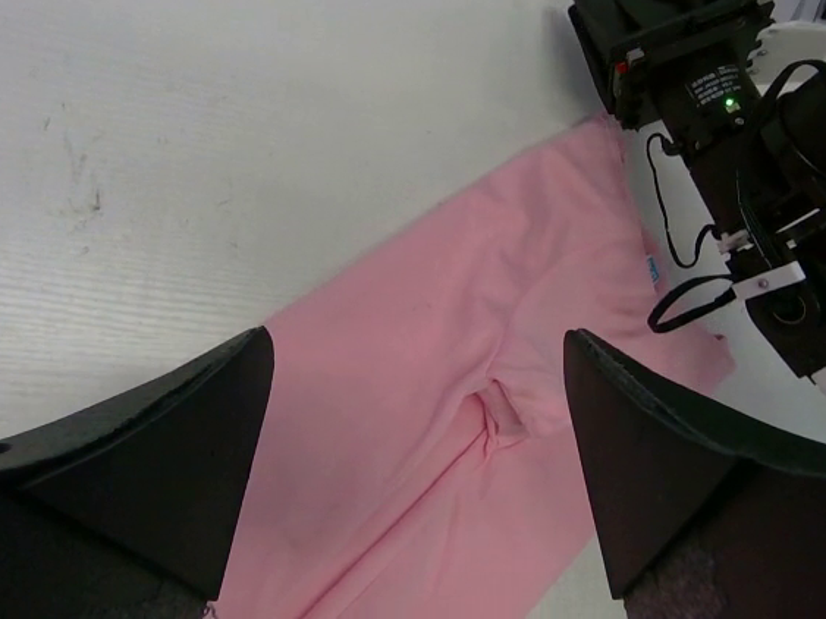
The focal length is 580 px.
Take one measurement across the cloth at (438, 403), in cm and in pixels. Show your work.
Physical size ≈ 23.4 cm
Endpoints: (348, 269), (556, 578)
Size in pixels = √((556 − 348)² + (578 − 269)²) = 372 px
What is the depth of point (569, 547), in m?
0.369
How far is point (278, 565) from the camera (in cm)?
28.7
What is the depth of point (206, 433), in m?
0.106
